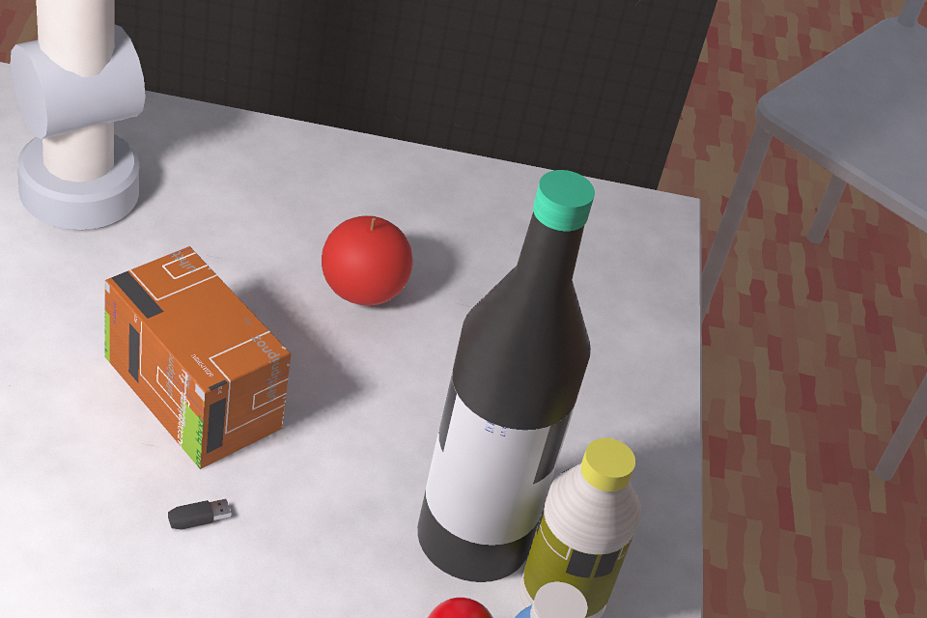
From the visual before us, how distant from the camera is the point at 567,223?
817mm

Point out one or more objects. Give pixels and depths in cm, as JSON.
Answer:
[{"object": "bottle", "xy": [585, 526], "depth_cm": 91.5}]

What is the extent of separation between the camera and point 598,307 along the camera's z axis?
3.948ft

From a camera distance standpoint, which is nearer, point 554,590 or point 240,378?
point 554,590

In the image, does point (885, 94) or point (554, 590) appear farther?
point (885, 94)

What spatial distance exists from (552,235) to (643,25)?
76.2 centimetres

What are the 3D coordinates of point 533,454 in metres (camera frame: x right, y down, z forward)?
(0.041, 0.086, 0.915)

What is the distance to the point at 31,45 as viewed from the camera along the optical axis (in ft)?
3.585

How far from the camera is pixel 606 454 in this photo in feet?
2.983

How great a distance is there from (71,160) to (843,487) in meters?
1.521

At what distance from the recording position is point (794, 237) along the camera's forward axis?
2.750 meters

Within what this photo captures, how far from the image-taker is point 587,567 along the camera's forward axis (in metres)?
0.935

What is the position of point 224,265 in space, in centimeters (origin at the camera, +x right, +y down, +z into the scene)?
(-18.0, -3.3, 117.1)

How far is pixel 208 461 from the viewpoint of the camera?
1028mm

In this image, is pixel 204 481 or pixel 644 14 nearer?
pixel 204 481

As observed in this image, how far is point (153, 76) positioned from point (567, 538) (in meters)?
0.903

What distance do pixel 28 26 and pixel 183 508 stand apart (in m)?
2.043

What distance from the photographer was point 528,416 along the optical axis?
34.98 inches
